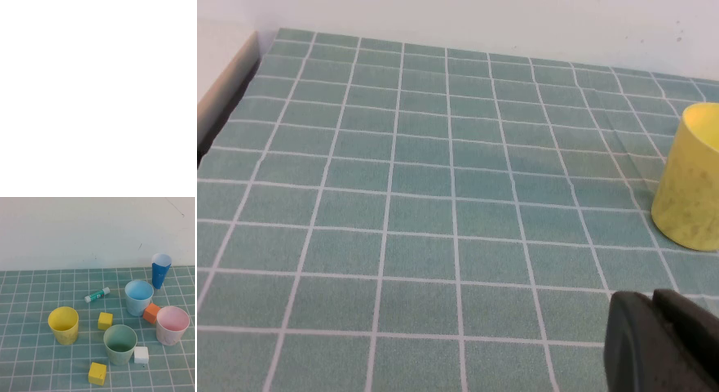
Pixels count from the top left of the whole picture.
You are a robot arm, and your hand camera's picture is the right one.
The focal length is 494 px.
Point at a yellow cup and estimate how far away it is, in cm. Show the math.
Location: (692, 186)
Endpoints: (685, 109), (685, 246)
Apparent span = 246 - 109 = 137 px
Real span: about 9.7 cm
Distance from the camera = focal length * real span / apparent span = 494 * 9.7 / 137 = 35.0 cm
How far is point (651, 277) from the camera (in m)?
0.331
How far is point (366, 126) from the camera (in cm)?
42.5
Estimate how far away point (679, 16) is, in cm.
55.6
